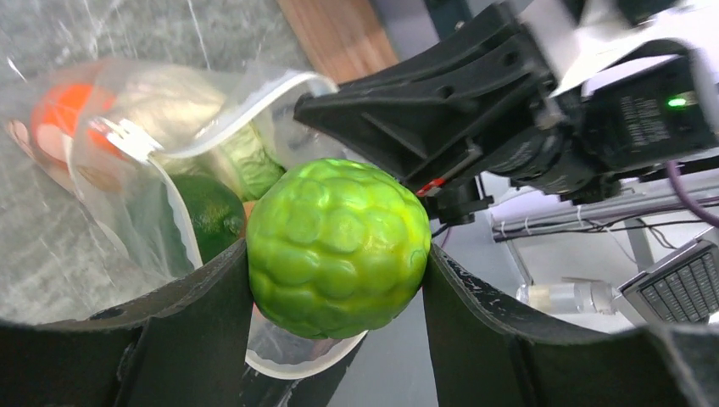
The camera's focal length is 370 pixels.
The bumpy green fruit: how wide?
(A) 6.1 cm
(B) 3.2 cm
A
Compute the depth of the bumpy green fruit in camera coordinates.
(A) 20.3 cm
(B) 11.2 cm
B
